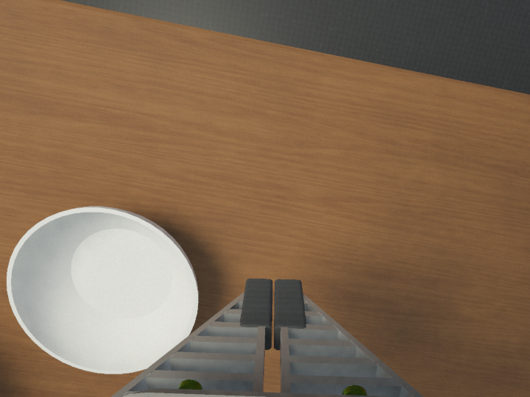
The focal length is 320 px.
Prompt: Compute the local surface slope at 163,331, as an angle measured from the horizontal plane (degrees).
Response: 49 deg.

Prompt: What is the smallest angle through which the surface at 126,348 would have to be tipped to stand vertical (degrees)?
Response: 38 deg.

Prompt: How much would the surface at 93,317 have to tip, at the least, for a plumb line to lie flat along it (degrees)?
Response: 53 deg.

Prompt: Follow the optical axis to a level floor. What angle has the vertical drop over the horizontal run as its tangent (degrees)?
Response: 75 deg.

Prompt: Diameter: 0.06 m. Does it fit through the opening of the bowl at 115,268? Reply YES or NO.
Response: YES.

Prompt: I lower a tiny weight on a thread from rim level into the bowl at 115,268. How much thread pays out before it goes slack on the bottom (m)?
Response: 0.02 m.

